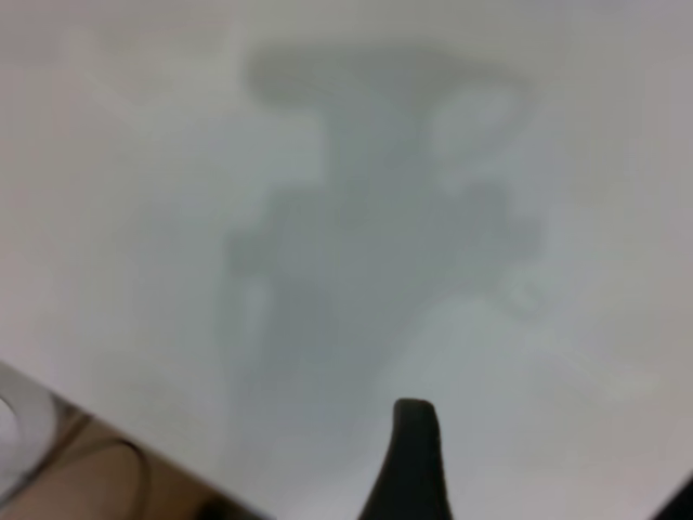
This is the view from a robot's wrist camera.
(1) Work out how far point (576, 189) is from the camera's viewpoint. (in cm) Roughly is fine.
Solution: 35
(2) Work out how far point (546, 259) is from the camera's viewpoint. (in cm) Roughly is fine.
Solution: 36
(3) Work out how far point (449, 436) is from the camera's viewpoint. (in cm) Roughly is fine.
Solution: 38
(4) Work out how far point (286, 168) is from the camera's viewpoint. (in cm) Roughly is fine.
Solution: 32
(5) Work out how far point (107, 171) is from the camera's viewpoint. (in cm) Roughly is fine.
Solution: 31
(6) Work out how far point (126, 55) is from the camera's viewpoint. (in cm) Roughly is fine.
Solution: 30
